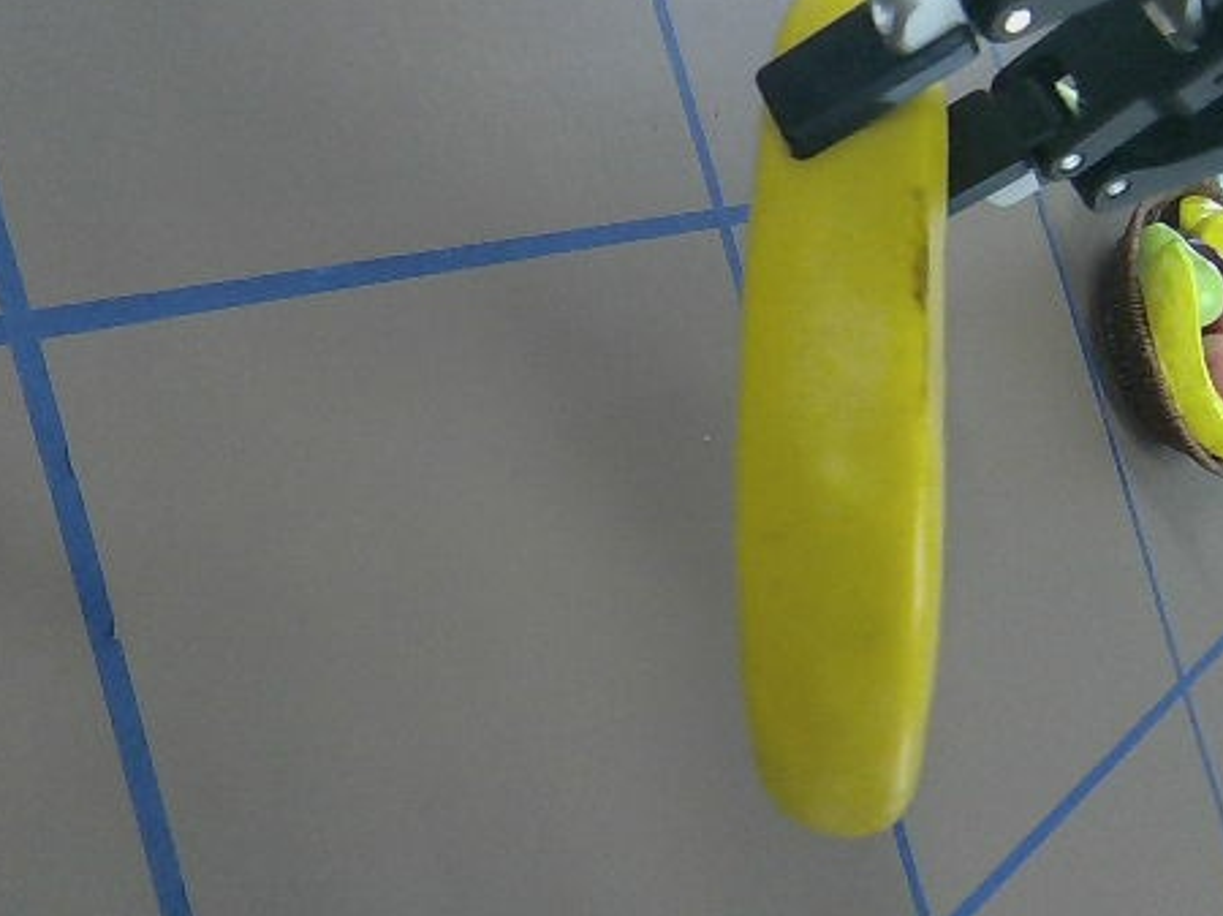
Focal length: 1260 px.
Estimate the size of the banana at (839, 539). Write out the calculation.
True span ≈ 15.3 cm
Opposite edges: (837, 833), (842, 142)
Span in the image = sqrt((842 - 837)^2 + (833 - 142)^2) = 691 px
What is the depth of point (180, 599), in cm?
42.5
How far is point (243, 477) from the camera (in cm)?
45.0
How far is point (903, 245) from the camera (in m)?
0.251
